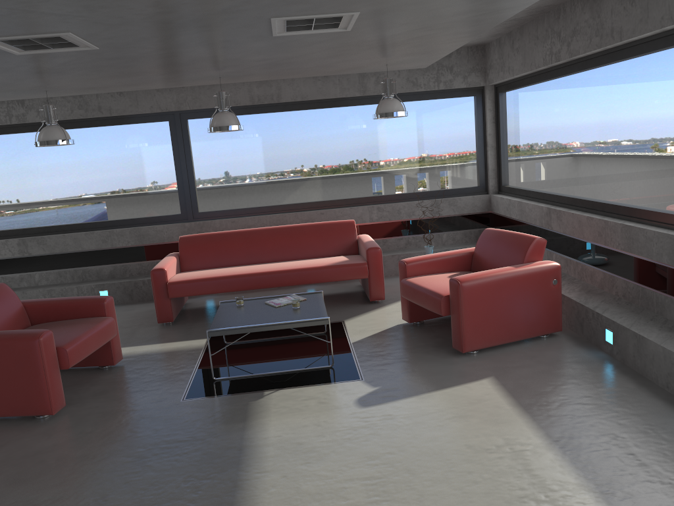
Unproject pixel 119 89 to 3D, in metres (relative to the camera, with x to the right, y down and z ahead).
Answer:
(-2.43, -1.82, 6.52)

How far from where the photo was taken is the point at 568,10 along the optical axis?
18.3 feet

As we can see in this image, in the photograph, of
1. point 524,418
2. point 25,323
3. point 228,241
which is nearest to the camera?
point 524,418

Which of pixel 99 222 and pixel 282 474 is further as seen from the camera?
pixel 99 222

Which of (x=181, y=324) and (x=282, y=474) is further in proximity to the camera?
(x=181, y=324)

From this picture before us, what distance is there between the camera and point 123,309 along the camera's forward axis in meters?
7.50

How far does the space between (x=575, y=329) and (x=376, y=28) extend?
3.13m

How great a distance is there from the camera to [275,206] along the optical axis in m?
8.15

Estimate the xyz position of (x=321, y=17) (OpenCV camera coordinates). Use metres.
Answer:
(-0.10, -1.52, 3.76)

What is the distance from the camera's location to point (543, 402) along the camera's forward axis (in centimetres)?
396

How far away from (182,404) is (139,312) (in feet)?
10.3

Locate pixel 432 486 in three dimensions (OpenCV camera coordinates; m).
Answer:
(0.51, 1.25, 3.12)

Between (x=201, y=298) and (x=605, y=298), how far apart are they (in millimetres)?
4904

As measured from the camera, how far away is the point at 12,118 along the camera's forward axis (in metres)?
7.57

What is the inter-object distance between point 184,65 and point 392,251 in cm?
406

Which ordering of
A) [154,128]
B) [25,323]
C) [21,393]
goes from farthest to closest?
[154,128], [25,323], [21,393]

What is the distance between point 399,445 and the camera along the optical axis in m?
3.56

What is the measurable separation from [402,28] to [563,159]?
289cm

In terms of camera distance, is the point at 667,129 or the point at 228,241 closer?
the point at 667,129

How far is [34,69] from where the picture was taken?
4.75 metres

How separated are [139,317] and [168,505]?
4.19 meters

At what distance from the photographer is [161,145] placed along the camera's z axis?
7.93 meters

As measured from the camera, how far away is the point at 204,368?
5.15m
